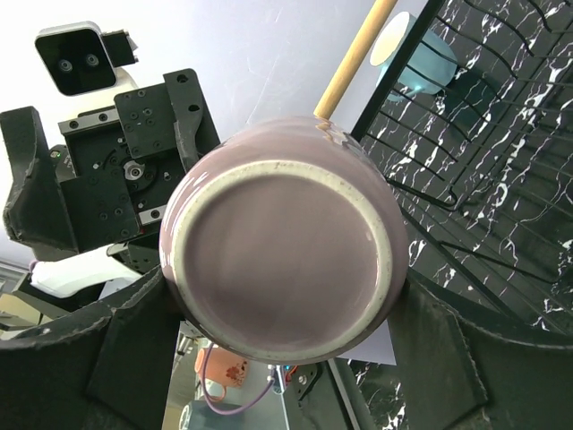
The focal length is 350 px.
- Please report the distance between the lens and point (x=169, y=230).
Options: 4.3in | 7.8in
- 4.3in
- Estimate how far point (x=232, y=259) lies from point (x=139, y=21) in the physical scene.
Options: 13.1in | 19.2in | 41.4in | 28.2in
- 28.2in
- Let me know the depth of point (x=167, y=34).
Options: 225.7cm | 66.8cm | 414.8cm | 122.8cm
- 66.8cm
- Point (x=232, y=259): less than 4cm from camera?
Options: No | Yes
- No
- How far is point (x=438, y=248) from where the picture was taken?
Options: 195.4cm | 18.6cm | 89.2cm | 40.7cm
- 40.7cm
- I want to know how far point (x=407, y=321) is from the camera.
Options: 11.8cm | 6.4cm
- 11.8cm
